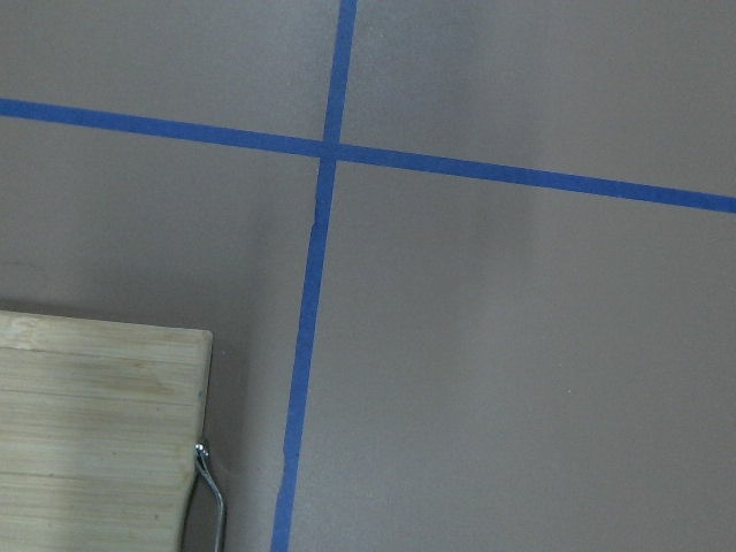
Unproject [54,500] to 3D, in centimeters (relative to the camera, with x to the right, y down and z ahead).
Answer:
(-17.3, 12.4, 29.0)

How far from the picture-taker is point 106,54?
318mm

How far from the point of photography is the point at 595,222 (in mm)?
338

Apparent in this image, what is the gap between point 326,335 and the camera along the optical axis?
0.323m

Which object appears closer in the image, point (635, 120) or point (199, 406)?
point (199, 406)

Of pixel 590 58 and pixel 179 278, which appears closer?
pixel 179 278

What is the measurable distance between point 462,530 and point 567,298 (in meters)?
0.158

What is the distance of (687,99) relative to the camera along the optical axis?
1.134 ft

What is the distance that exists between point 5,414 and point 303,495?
0.172 m

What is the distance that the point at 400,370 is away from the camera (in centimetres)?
32.6

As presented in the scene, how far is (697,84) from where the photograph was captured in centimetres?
34.6

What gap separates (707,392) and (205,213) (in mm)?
336

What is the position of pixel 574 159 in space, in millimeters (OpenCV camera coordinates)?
(130, -73, 339)

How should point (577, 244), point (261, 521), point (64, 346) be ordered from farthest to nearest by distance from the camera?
point (577, 244), point (261, 521), point (64, 346)

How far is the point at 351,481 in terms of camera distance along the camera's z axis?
0.322 m

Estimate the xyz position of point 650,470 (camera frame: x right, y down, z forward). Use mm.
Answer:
(178, 125, 336)

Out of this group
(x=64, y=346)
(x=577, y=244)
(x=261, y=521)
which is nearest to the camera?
(x=64, y=346)

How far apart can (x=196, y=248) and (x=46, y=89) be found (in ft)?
0.425

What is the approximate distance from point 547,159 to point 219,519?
0.296 m

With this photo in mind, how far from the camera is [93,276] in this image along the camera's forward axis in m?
0.313

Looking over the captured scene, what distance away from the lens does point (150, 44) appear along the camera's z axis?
320 mm

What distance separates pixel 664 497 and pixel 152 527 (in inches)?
12.21

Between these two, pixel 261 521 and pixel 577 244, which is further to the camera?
pixel 577 244
